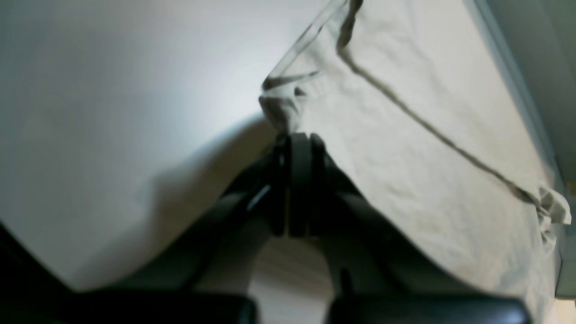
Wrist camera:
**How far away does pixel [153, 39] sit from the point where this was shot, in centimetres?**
16.6 cm

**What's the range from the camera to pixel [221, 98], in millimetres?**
183 mm

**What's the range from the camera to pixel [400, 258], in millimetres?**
58 mm

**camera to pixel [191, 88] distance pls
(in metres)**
0.173 m

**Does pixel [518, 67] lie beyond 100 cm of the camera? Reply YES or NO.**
NO

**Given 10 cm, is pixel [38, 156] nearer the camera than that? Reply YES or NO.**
NO

